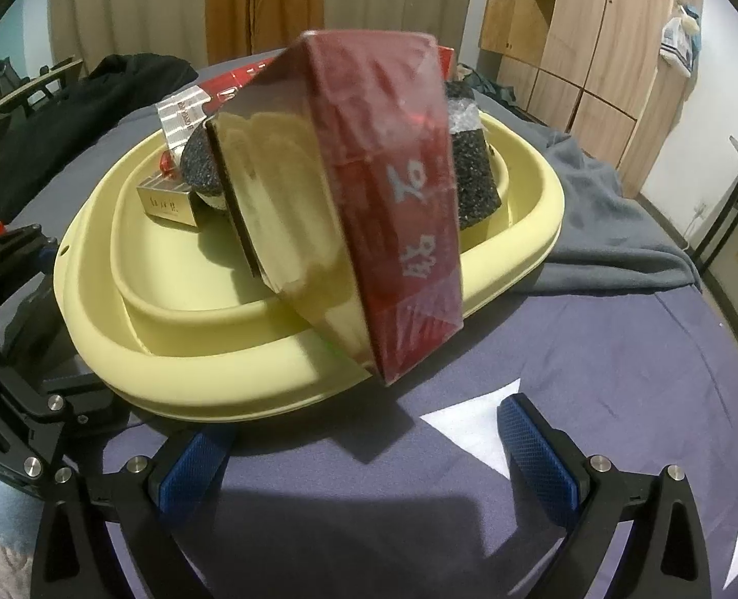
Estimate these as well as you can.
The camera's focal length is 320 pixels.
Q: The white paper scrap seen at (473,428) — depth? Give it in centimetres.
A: 10.2 centimetres.
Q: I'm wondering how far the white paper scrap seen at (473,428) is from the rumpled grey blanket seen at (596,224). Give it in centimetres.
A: 18.1 centimetres.
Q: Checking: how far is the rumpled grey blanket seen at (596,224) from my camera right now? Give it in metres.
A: 0.182 metres.
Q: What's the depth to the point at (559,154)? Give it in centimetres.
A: 20.8 centimetres.
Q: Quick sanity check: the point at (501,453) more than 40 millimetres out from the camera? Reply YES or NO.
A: YES.
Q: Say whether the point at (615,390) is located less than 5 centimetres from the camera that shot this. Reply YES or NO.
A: NO.
